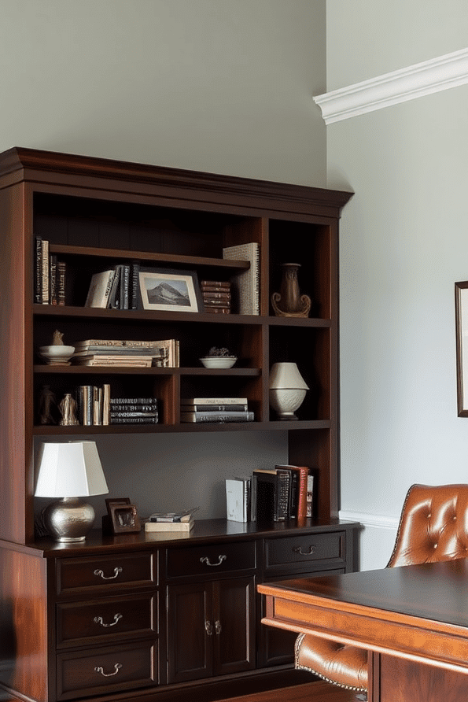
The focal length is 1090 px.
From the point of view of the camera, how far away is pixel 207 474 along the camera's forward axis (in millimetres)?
5552

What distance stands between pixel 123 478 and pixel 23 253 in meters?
1.24

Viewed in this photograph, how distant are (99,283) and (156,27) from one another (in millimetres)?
1388

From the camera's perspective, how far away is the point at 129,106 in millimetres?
5402

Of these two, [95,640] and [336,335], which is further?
[336,335]

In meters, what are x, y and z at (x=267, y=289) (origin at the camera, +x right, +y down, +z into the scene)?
(0.16, -0.30, 5.40)

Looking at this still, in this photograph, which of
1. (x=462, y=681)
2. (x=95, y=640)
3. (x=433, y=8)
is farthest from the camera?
(x=433, y=8)

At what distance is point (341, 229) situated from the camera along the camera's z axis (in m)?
5.83

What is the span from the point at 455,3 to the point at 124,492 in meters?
2.82

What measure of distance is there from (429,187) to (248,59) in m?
1.23

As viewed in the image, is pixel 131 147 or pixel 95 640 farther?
pixel 131 147

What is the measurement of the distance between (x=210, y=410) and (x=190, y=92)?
5.37ft

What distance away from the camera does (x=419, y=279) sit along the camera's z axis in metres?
5.38

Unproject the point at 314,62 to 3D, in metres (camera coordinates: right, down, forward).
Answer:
(0.44, -1.56, 6.04)

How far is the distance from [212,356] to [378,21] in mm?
1967

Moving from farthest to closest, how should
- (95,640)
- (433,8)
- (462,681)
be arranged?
1. (433,8)
2. (95,640)
3. (462,681)

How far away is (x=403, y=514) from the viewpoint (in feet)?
15.5

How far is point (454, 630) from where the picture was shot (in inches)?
113

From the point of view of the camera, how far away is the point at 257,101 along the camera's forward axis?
5.84m

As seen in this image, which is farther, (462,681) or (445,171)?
(445,171)

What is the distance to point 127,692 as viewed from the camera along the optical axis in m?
4.63

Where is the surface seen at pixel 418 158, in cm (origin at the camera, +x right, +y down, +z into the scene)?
(91, -94, 542)

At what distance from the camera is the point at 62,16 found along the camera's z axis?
5214mm
